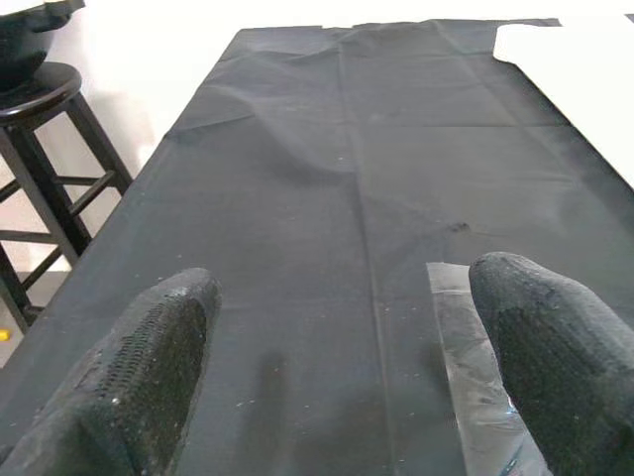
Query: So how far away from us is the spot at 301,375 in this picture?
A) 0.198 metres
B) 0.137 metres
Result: A
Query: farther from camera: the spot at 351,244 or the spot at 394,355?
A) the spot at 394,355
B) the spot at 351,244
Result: B
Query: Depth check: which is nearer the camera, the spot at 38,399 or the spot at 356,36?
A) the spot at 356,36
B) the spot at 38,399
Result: B
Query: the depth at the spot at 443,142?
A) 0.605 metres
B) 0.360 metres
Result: B
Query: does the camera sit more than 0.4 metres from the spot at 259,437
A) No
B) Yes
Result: A
